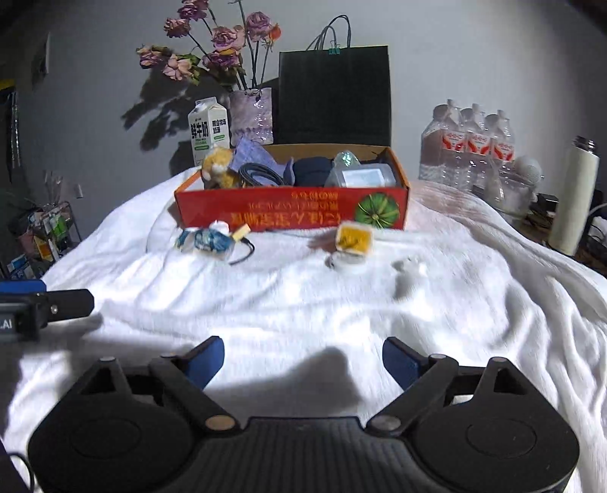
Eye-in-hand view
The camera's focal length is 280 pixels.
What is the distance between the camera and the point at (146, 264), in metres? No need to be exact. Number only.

0.28

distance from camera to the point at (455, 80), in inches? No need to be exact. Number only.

18

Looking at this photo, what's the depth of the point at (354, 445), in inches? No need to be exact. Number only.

2

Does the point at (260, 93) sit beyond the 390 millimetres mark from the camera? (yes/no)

Yes.

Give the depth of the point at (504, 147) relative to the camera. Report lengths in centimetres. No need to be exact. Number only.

46

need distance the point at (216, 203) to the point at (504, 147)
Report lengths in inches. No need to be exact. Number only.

24

